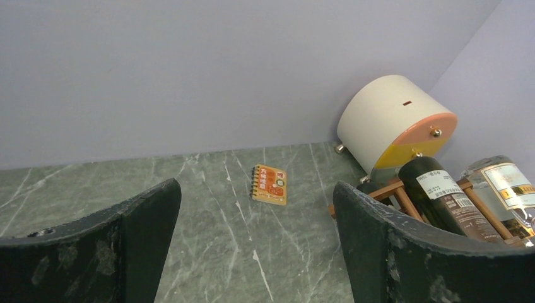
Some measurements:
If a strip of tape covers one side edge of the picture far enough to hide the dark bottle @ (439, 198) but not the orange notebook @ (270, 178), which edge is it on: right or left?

right

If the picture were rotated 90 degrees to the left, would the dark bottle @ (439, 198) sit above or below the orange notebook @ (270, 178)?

above

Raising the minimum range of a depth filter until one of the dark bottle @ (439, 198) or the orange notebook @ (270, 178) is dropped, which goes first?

the dark bottle

